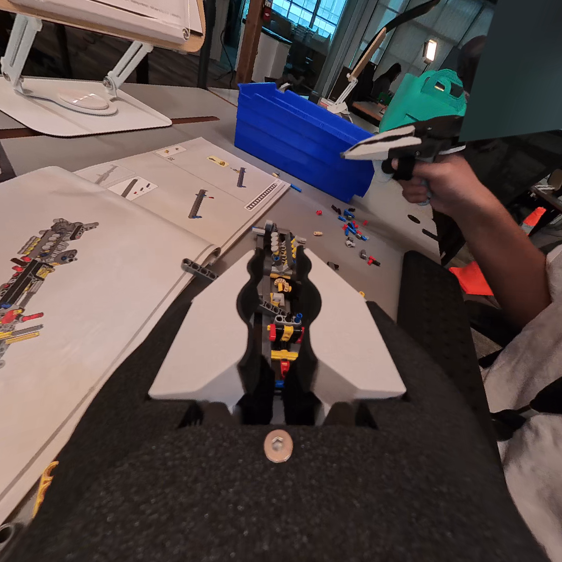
| camera range to the blue bin at column 299, row 138 | 43.8 cm. |
| pixel column 264, row 172 / pixel column 471, row 383 distance | 43.4 cm. |
| the open instruction booklet at column 182, row 185 observed depth | 32.8 cm. |
